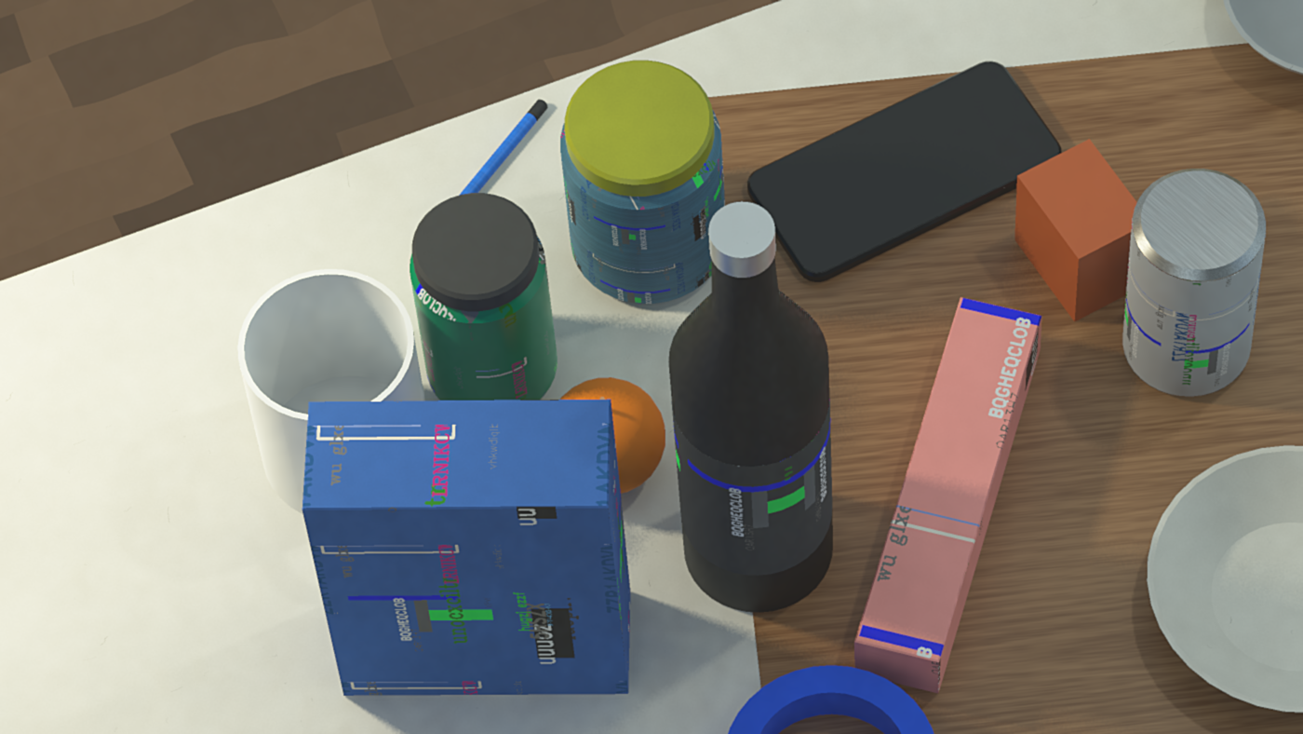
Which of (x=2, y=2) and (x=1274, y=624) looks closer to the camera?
(x=1274, y=624)

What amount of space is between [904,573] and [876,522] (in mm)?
62

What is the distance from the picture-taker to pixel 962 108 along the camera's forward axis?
2.509 m

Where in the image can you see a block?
[1076, 227]

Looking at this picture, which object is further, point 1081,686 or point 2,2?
point 2,2

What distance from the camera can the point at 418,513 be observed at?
2.192m

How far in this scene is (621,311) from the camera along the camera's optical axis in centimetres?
246.5

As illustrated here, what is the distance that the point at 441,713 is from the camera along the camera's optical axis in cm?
235.0

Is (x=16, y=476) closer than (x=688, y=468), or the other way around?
(x=688, y=468)

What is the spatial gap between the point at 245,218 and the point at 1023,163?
0.414 m

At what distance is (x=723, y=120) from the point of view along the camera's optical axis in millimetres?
2522

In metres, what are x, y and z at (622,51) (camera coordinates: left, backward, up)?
(0.023, -3.660, 0.245)

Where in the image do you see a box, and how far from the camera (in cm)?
(469, 546), 221.9 cm

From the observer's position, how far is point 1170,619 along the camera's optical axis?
7.656ft

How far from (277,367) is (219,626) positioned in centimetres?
13.7

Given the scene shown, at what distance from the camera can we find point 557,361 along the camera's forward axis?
8.010 feet

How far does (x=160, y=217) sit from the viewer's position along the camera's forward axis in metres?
3.601

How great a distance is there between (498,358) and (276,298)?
11.6 centimetres

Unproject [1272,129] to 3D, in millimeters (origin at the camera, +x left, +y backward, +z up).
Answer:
(-331, -2503, 126)
